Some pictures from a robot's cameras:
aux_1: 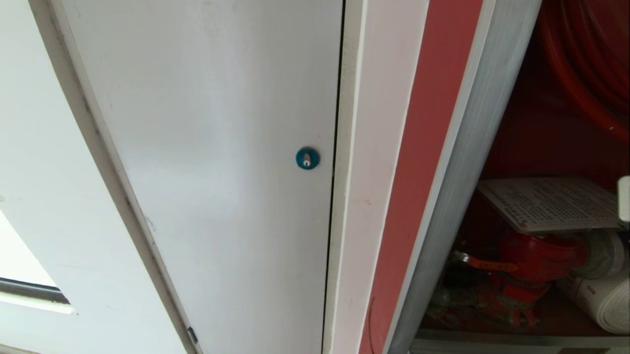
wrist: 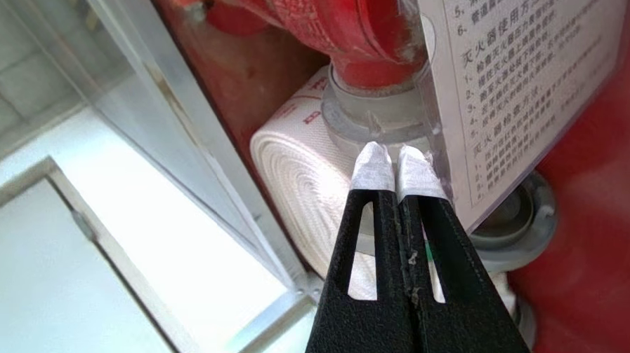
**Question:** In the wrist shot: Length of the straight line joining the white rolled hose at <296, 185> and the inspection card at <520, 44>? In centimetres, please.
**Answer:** About 27.8cm apart.

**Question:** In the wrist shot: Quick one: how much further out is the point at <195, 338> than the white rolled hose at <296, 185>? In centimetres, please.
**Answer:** The gap is 24.8cm.

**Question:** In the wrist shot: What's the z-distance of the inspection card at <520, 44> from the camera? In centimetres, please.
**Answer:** Roughly 14.7cm.

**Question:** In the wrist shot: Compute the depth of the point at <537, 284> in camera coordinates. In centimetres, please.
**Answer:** About 46.2cm from the camera.

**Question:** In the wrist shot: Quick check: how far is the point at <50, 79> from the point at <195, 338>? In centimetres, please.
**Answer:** Around 102.0cm, point to point.

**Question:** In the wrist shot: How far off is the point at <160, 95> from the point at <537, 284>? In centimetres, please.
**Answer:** It comes to 41.8cm.

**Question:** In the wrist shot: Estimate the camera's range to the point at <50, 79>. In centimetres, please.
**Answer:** Maybe 133.5cm.

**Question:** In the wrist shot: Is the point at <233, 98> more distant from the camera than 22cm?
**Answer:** yes

